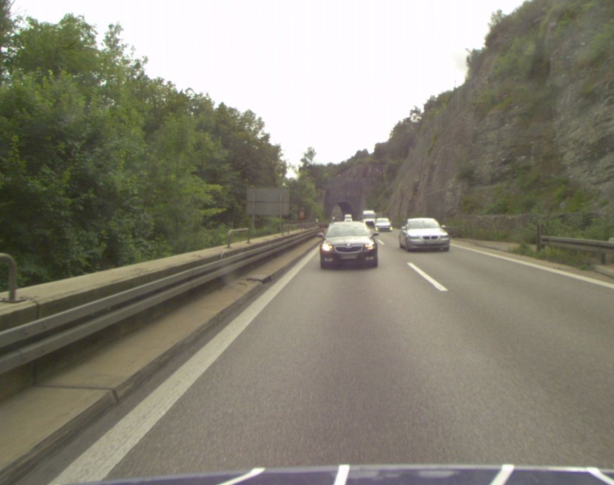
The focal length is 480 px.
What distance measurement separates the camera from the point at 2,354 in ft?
12.2

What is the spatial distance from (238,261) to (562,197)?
1183 inches

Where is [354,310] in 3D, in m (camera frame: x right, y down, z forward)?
(0.91, 1.22, 8.82)

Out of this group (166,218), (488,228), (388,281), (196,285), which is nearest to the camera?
(196,285)

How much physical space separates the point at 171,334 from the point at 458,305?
5008 millimetres

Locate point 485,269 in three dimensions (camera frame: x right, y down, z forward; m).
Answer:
(5.40, 0.78, 14.14)

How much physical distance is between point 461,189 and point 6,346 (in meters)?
43.9

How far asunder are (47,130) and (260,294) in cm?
662

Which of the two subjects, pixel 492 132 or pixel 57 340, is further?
pixel 492 132

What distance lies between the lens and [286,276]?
14.1 meters

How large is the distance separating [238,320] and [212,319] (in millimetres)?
714

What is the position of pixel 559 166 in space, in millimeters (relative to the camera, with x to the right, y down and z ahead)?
(19986, -6000, 36336)

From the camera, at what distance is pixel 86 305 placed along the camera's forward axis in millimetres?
5147

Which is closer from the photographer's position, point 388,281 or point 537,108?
point 388,281

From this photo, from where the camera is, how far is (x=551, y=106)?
3942 cm

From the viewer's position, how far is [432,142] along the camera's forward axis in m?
62.2

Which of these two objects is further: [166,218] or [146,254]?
[166,218]

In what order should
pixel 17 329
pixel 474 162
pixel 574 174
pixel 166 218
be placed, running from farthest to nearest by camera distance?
1. pixel 474 162
2. pixel 574 174
3. pixel 166 218
4. pixel 17 329

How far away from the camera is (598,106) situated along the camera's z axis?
3164cm

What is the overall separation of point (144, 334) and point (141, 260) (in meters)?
9.17

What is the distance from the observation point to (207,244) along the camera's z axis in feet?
84.7

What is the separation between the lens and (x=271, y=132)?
4170cm

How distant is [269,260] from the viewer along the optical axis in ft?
51.6
